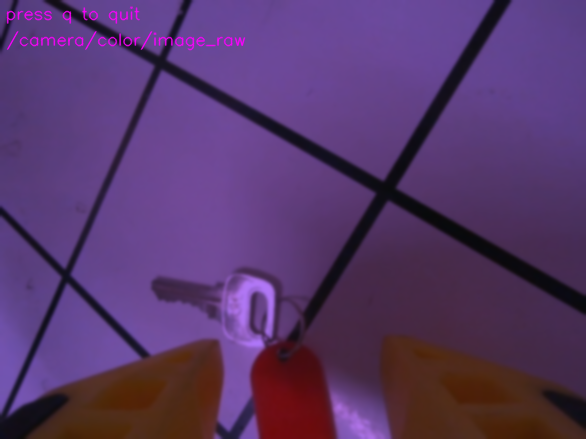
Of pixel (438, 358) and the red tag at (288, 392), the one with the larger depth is the red tag at (288, 392).
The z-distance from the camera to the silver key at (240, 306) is 123 millimetres.
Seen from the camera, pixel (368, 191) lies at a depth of 108 millimetres.
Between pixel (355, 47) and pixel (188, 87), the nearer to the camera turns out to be pixel (355, 47).
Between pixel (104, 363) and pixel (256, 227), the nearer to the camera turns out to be pixel (256, 227).
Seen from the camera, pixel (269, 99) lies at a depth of 120 millimetres.
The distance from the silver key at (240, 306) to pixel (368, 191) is 58 millimetres.
